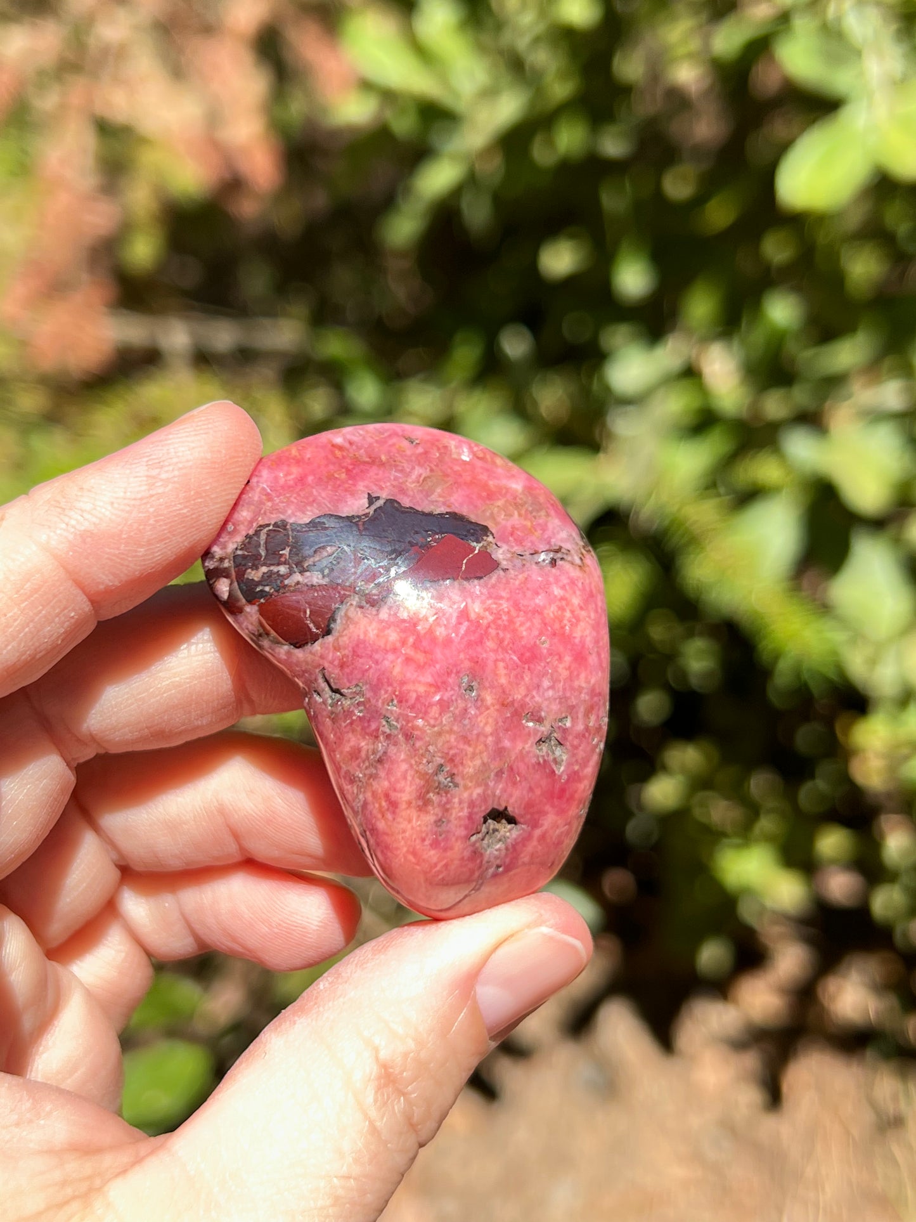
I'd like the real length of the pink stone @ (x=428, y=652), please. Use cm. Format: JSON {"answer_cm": 6.0}
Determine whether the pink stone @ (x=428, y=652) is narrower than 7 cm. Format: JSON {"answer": true}
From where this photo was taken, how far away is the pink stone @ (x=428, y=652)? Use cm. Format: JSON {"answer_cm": 15.9}
